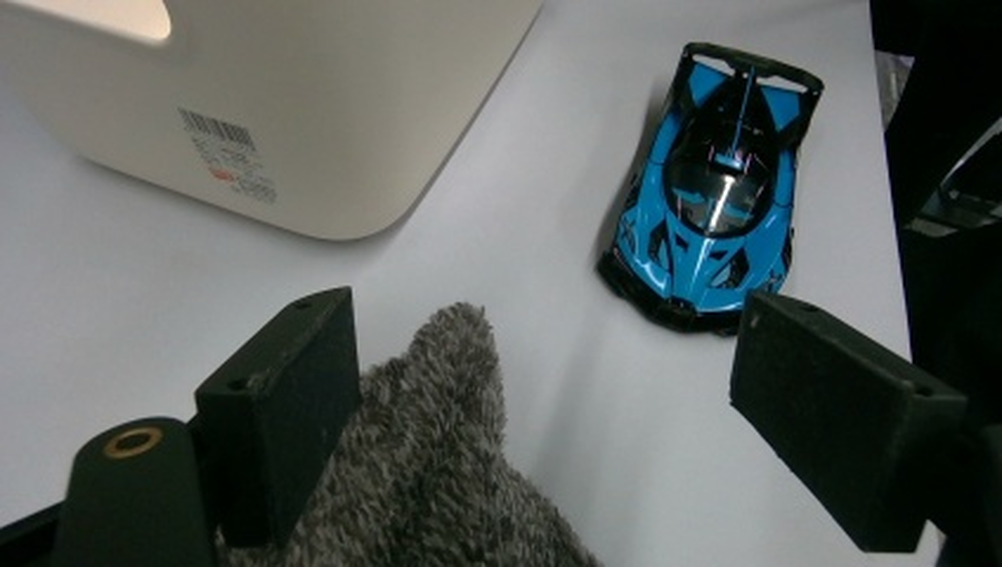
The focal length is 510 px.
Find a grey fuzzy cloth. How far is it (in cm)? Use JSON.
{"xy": [421, 502], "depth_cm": 11.9}
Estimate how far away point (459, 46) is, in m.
0.190
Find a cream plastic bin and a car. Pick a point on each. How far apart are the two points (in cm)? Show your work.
Cream plastic bin: at (287, 107), depth ≈ 14.2 cm
Car: at (700, 249), depth ≈ 19.6 cm
Difference in the image plane ≈ 14.1 cm
Depth difference = 19.6 − 14.2 = 5.4 cm
Total distance = √(difference in the image plane² + depth difference²) = √(14.1² + 5.4²) = 15.1 cm
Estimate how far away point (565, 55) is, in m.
0.298
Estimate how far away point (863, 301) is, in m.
0.215
